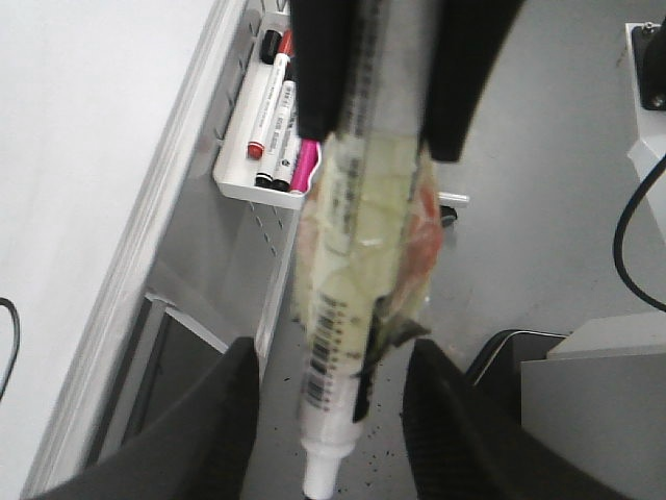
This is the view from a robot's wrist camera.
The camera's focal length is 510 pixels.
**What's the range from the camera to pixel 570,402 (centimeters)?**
Approximately 67.2 centimeters

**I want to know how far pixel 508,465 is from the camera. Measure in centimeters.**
Approximately 6.9 centimeters

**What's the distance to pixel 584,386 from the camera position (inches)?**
Approximately 25.6 inches

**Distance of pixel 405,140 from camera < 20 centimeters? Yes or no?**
Yes

